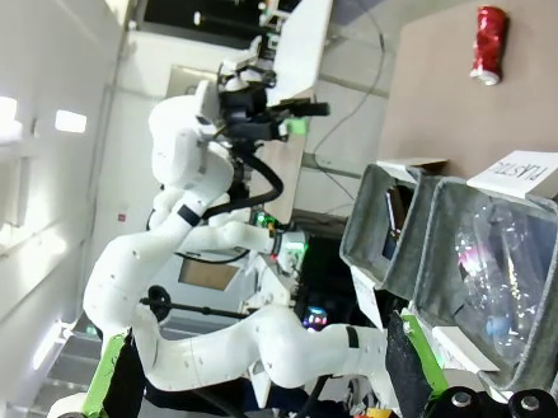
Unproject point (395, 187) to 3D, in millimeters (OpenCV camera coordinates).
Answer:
(240, -45, 932)

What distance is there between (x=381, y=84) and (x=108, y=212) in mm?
3667

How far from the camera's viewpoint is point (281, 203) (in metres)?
2.095

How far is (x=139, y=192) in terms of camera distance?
5.416 meters

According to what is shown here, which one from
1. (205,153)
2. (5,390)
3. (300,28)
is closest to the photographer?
(205,153)

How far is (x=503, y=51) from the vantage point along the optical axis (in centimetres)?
68.4

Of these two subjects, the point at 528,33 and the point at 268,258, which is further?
the point at 268,258

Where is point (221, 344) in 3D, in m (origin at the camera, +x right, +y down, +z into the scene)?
(-0.112, 0.272, 0.895)

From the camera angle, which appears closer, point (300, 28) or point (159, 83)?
point (300, 28)

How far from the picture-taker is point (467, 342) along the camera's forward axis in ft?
1.911

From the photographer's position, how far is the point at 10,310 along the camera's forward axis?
303.3 cm

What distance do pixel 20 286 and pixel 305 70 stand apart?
267.9cm

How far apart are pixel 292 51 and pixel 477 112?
1.731m

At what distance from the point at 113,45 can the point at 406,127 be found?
4.886 meters

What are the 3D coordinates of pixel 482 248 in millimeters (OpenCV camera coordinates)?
(291, 54, 619)

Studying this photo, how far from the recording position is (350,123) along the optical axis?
10.736 feet

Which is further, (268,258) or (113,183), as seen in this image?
(113,183)

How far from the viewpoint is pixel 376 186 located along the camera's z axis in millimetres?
984

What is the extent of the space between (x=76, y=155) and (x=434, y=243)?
4465mm

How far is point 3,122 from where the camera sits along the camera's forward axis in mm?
2622

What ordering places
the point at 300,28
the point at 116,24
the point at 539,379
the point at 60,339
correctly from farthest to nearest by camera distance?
the point at 116,24
the point at 60,339
the point at 300,28
the point at 539,379

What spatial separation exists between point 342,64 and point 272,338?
3421 millimetres

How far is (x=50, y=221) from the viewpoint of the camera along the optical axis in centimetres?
386.3
